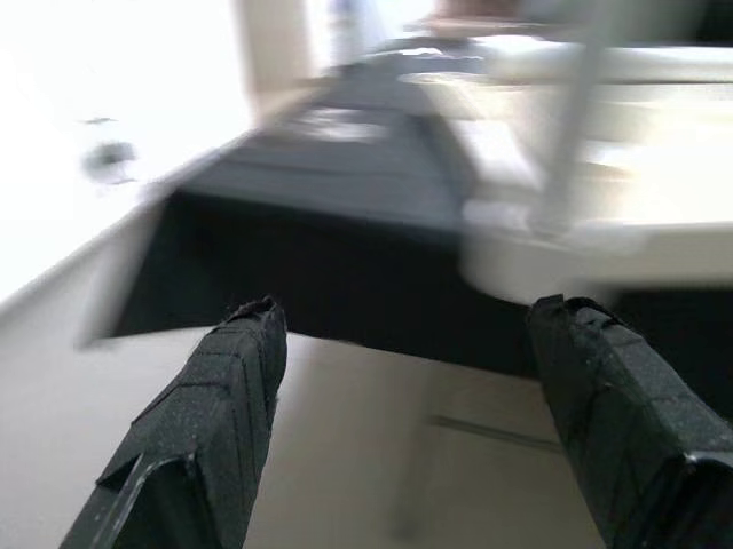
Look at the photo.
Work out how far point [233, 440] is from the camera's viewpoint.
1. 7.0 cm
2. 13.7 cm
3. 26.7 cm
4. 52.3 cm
1. 7.0 cm
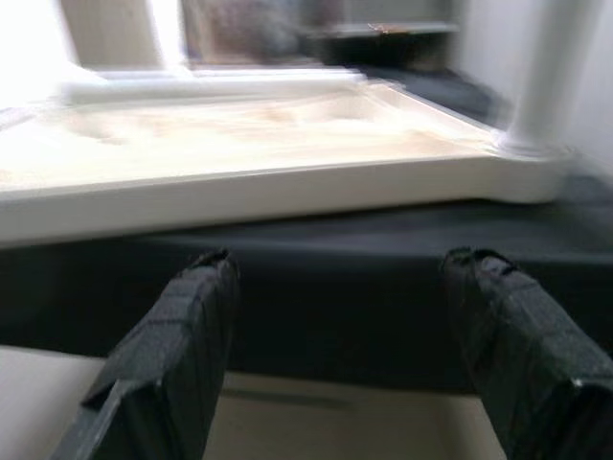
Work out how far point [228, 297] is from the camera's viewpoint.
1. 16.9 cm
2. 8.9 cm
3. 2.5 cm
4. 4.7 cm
2. 8.9 cm
